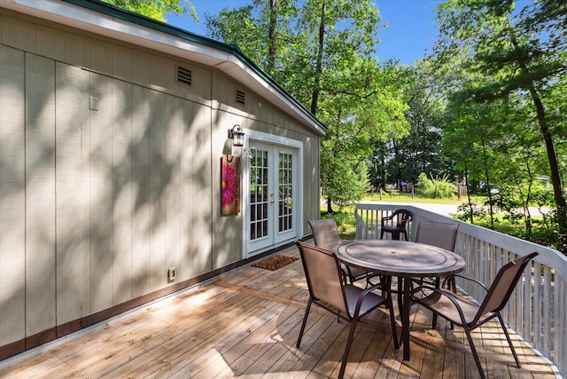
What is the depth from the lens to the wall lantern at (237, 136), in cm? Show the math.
Edge pixels: (236, 124), (236, 146)
Real size parallel to the image plane ~ 34.1 cm
Apparent size = 146 - 124 = 22 px
Focal length ~ 280 px
Depth = focal length * real size / apparent size = 280 * 34.1 / 22 = 434.0 cm
